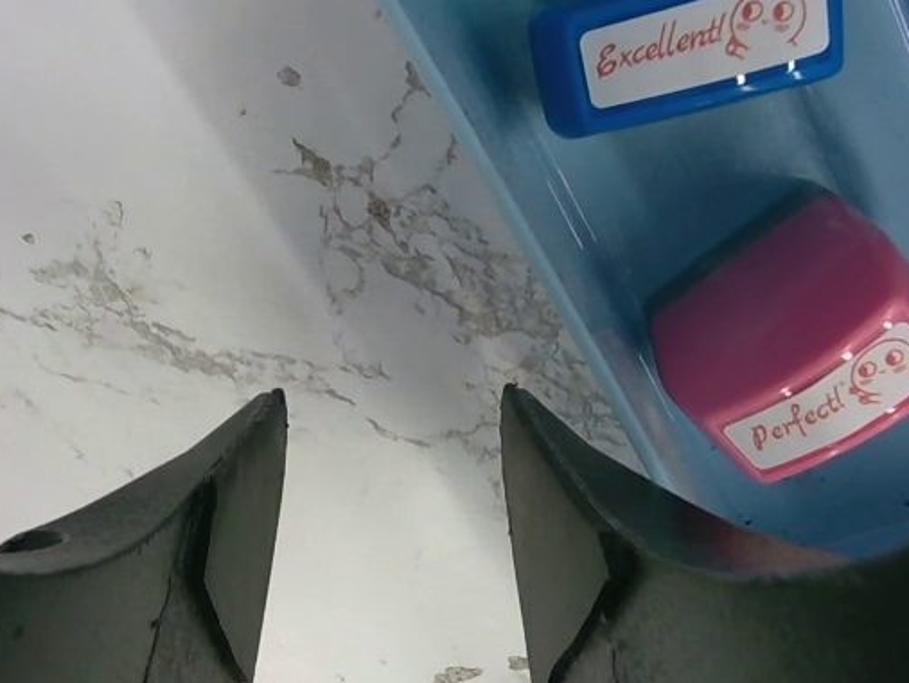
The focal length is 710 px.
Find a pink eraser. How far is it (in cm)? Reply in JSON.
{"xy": [811, 342], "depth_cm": 11.6}
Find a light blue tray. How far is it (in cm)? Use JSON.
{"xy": [611, 212], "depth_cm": 14.9}
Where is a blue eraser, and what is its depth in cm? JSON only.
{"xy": [739, 24], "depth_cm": 11.2}
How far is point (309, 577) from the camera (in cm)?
20.1
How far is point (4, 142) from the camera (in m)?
0.167
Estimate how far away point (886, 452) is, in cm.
15.8
